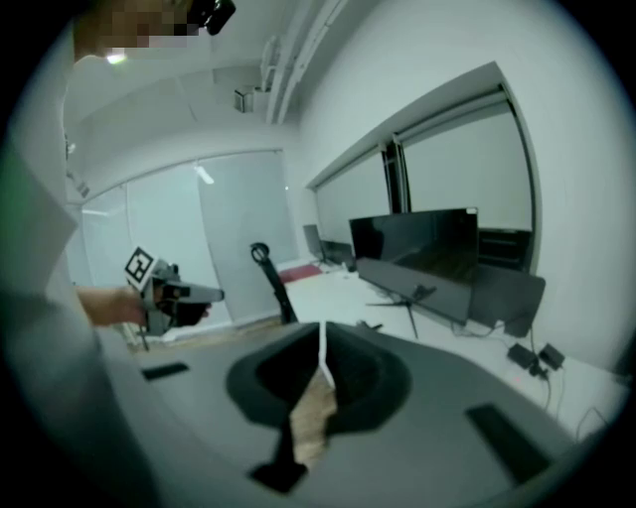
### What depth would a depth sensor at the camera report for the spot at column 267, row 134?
1.81 m

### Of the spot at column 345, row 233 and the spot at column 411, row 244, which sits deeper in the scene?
the spot at column 345, row 233

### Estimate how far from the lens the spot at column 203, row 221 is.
1.66 m

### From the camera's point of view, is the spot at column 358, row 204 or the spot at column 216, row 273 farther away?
the spot at column 216, row 273

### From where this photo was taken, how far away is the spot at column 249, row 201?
1.87 m

